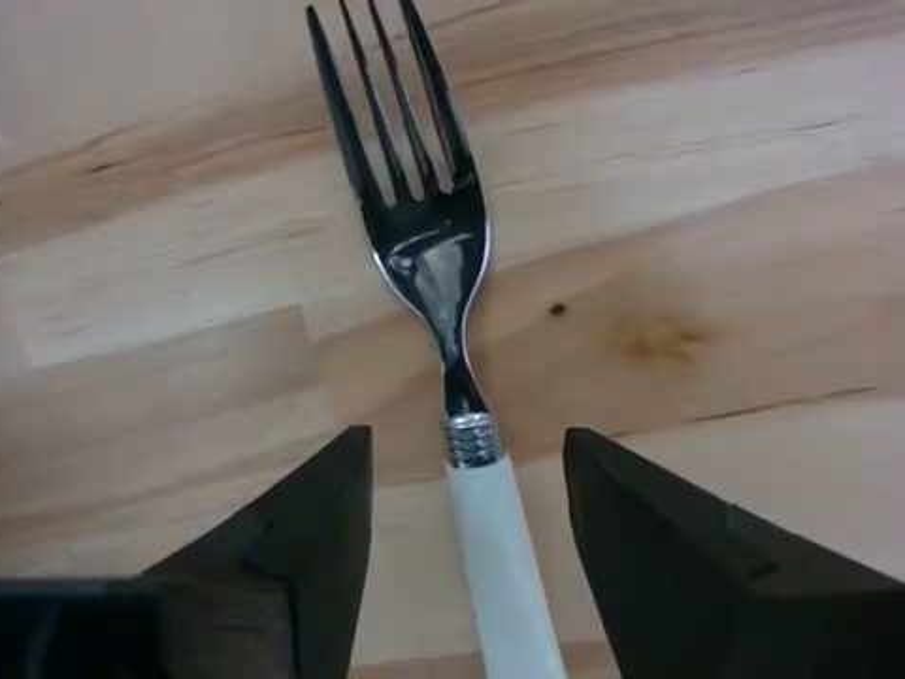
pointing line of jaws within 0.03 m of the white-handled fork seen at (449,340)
yes
